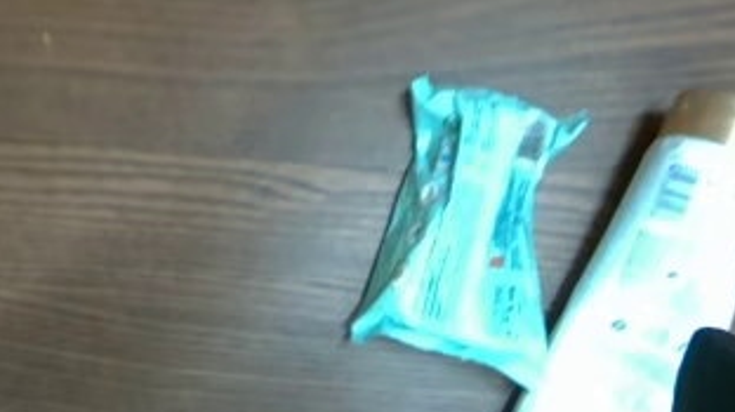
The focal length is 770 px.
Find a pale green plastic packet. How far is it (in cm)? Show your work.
Location: (451, 302)
Edge pixels: (445, 354), (510, 96)
Size in the image = √((510 − 445)² + (354 − 96)²) = 266 px
Actual size ≈ 11.8 cm
Distance = focal length × actual size / size in the image = 770 × 11.8 / 266 = 34.2 cm
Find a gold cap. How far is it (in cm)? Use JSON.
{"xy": [712, 114], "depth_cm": 32.4}
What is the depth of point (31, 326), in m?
0.349
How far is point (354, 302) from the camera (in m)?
0.349
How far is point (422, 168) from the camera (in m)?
0.349
